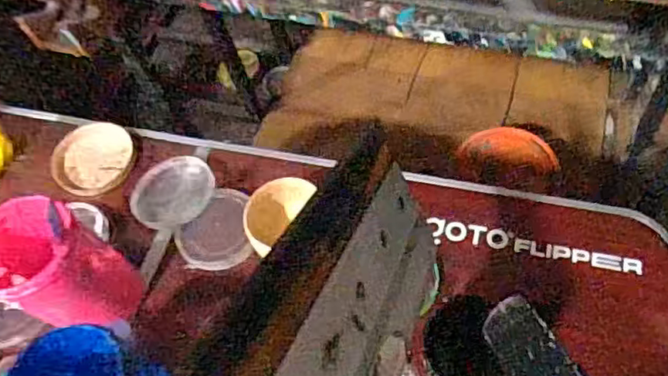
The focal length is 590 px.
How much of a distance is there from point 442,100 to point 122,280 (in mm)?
982

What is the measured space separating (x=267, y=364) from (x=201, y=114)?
1.05 m

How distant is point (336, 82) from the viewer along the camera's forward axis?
1.50 metres

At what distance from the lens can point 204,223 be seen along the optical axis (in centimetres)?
70.8

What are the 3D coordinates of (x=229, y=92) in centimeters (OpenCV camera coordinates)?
(-21.0, -20.4, 127.8)

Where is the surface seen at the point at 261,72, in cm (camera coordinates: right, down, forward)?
(-17.3, -29.4, 152.5)

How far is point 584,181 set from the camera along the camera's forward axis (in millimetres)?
1347

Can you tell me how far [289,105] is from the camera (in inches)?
59.70

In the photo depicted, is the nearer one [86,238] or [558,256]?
[86,238]

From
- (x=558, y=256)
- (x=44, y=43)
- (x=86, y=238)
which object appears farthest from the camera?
(x=44, y=43)

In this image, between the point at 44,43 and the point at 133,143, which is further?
the point at 44,43

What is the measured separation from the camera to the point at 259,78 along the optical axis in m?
1.53

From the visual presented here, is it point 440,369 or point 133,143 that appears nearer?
point 440,369

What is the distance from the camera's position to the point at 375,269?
1.091ft

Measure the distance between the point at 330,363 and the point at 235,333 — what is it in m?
0.06

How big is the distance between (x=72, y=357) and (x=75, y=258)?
9.1 cm

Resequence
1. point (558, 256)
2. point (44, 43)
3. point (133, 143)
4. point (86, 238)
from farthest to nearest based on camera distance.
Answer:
point (44, 43) > point (133, 143) > point (558, 256) > point (86, 238)

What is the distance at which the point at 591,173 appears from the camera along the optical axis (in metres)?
1.33

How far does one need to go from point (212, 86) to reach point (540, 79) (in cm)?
75.5

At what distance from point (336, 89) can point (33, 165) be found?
2.741 feet

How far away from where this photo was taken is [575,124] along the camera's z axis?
1341mm

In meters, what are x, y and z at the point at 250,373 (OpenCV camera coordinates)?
(-0.029, 0.069, 0.227)

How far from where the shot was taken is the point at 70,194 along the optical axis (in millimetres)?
763
